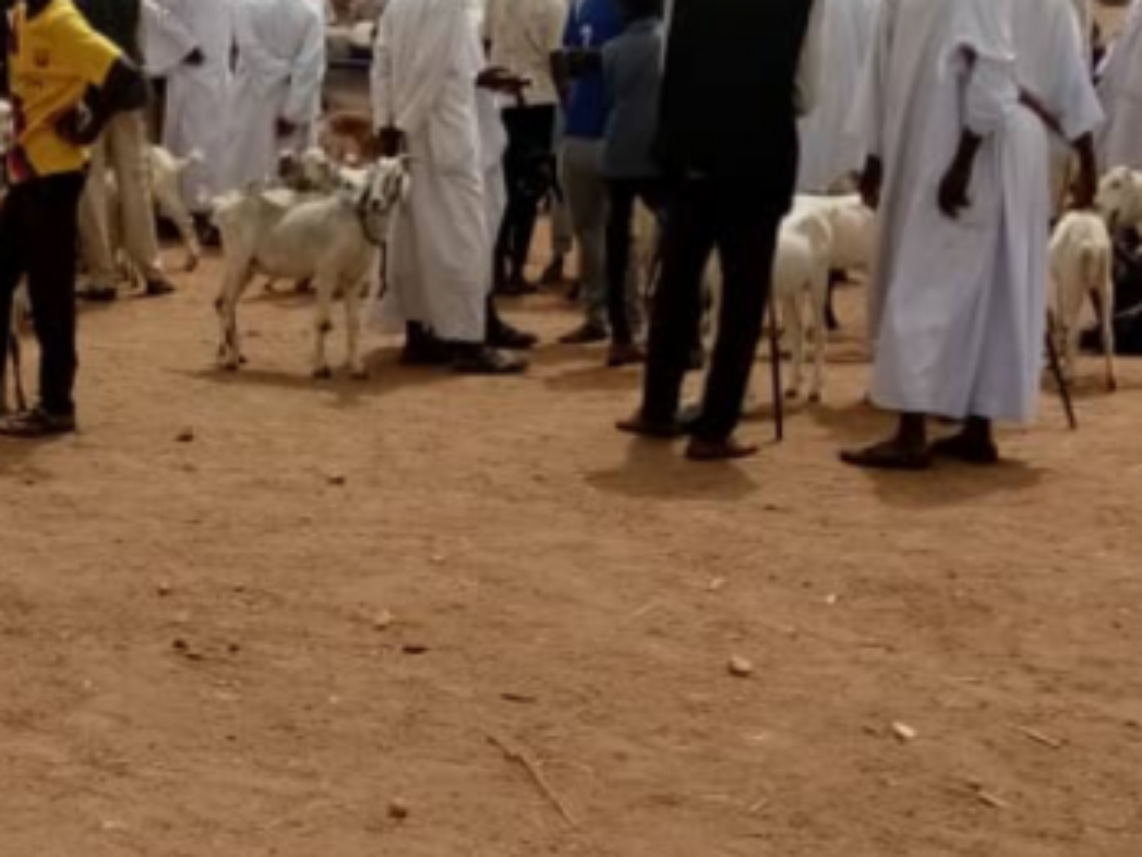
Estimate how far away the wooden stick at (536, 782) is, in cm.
495.7
